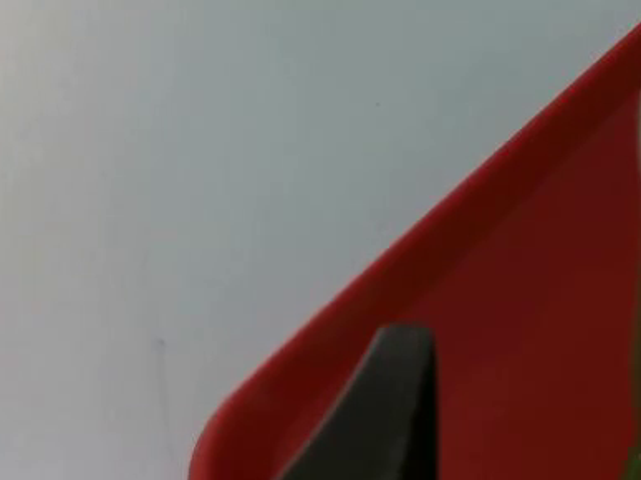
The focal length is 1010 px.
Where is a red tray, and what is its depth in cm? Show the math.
Pixel: (519, 270)
Endpoints: (425, 216), (629, 442)
Size in the image = √((629 − 425)² + (442 − 216)²) = 304 px
True size ≈ 7.7 cm
Distance = focal length × true size ÷ size in the image = 1010 × 7.7 ÷ 304 = 25.6 cm
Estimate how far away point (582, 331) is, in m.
0.26
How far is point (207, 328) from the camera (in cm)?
27.5
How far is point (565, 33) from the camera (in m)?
0.33
